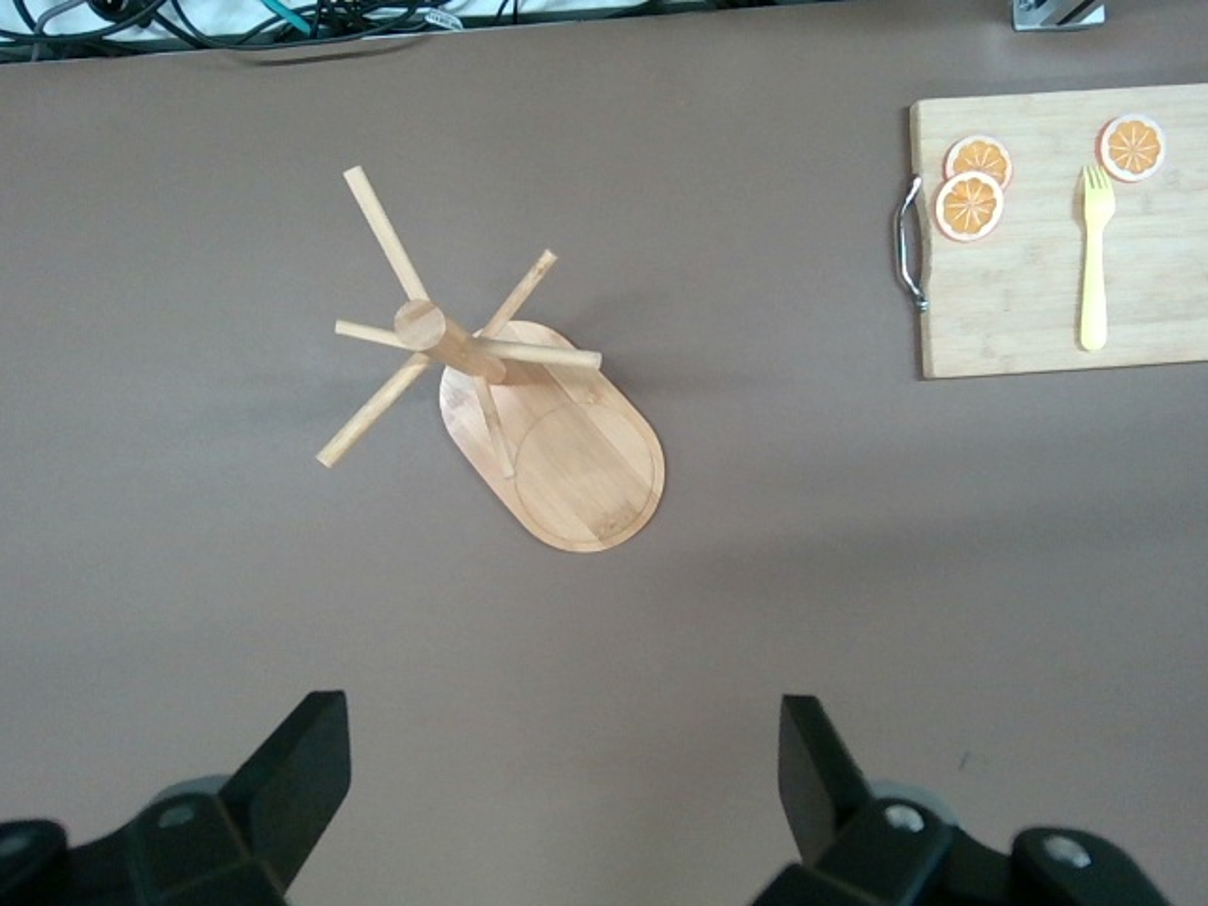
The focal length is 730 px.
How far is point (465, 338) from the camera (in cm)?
39.4
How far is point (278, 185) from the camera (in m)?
0.616
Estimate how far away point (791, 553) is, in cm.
64.9
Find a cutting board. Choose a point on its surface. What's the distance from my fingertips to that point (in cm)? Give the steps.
Where the fingertips would meet: pixel (564, 737), depth ≈ 16.4 cm
Cutting board: pixel (1005, 291), depth ≈ 63.2 cm
Ahead = object depth - fingertip depth = 63.2 - 16.4 = 46.8 cm
Right of the fingertips ≈ 35.4 cm
Down from the fingertips ≈ -21.0 cm
Straight-line distance = √(ahead² + right² + down²) = √(46.8² + 35.4² + (-21.0)²) = 62.3 cm
